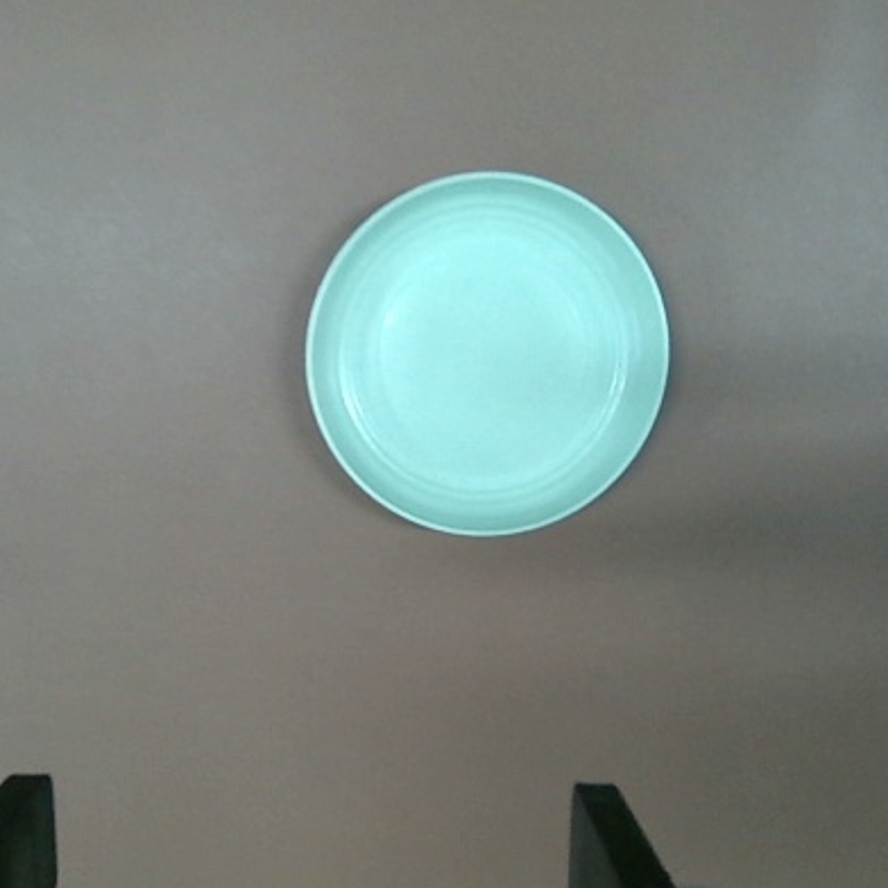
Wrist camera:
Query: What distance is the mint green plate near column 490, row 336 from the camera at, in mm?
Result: Somewhere near 504mm.
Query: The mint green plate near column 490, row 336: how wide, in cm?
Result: That'd be about 19.9cm.
